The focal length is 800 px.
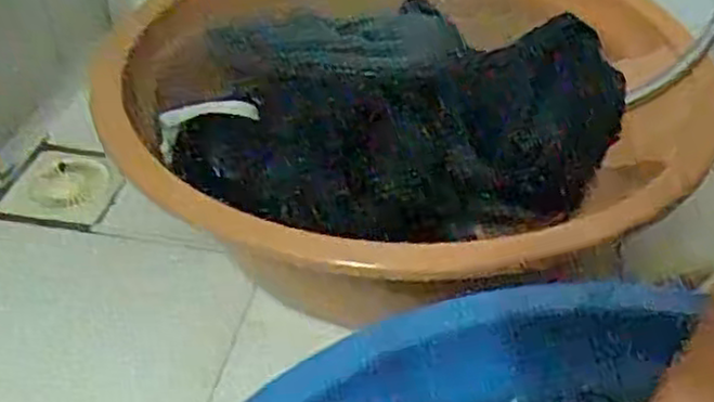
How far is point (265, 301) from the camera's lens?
0.641 meters

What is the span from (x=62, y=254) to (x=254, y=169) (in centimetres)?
19.1

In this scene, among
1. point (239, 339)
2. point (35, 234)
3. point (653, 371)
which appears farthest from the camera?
point (35, 234)

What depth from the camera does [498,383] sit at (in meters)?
0.418

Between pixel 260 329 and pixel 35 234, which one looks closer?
pixel 260 329

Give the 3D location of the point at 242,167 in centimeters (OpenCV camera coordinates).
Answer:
(-9.3, -2.7, 65.0)

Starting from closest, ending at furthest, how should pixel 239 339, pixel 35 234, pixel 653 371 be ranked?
pixel 653 371 → pixel 239 339 → pixel 35 234

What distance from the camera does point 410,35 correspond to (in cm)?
73.2

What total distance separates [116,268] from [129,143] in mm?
143

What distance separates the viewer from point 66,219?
74.4 centimetres

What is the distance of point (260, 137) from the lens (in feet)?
2.111

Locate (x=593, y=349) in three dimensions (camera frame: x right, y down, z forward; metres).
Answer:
(0.126, 0.079, 0.424)

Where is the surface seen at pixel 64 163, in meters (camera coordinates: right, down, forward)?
(-0.291, -0.038, 0.804)

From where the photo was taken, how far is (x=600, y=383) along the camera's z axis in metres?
0.417

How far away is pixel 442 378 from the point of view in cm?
41.5

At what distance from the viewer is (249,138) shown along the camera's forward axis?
2.101 feet

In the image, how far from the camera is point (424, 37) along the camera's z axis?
733 mm

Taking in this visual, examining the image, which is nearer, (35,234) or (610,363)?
(610,363)

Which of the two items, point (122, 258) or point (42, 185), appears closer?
point (122, 258)

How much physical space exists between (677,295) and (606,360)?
5.8 centimetres

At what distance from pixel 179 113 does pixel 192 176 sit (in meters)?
0.057

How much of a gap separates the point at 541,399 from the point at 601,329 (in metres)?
0.051

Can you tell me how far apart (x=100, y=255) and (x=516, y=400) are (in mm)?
415
